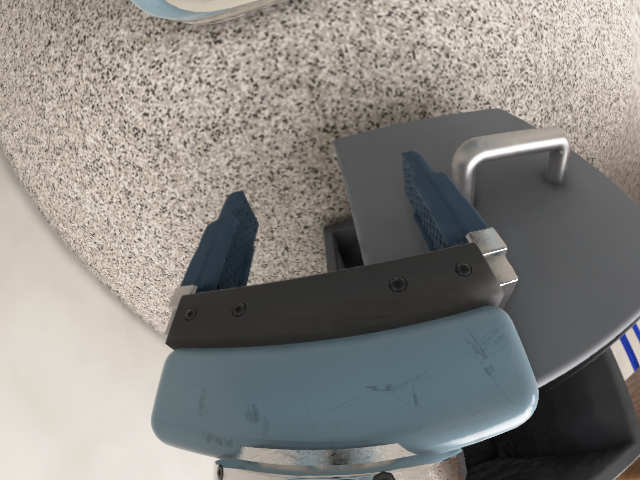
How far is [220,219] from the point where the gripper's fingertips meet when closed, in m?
0.062

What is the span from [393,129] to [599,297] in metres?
0.280

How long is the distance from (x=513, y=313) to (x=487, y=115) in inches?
11.45

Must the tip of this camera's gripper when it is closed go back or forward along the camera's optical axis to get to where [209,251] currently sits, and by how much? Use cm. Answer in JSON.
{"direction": "back", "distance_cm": 4.2}

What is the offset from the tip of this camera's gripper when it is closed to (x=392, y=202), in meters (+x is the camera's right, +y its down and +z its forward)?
(0.052, 0.002, 0.037)

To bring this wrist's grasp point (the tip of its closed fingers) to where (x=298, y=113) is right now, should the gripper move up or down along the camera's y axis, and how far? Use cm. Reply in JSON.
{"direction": "up", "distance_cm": 17.6}

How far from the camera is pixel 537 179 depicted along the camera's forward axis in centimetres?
15.6

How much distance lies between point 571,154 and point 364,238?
245 mm

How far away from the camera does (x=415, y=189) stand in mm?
121

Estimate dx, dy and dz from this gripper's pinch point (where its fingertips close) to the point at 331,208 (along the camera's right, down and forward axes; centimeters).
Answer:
(2.0, -3.3, 36.3)

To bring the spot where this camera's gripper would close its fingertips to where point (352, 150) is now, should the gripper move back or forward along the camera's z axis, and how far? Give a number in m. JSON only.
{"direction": "forward", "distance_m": 0.125}

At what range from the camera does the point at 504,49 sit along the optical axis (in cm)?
28.7

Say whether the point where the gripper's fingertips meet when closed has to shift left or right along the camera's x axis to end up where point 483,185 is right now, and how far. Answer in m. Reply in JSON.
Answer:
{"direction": "right", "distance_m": 0.126}

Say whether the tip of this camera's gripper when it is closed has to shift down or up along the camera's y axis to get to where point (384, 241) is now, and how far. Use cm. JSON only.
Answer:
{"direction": "down", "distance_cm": 3.1}

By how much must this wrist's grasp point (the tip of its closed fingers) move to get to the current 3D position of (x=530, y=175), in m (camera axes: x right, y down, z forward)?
(0.176, -0.025, 0.011)

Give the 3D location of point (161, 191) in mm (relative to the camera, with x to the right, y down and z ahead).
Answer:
(-329, -101, 458)

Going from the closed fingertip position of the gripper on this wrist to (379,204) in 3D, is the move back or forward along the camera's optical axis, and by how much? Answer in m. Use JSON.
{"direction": "forward", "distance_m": 0.040}

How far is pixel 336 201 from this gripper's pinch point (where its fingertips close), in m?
0.357

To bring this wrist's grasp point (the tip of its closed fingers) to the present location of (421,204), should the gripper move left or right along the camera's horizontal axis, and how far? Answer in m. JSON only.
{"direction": "right", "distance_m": 0.046}

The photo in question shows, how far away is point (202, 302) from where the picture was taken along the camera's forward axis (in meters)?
0.073
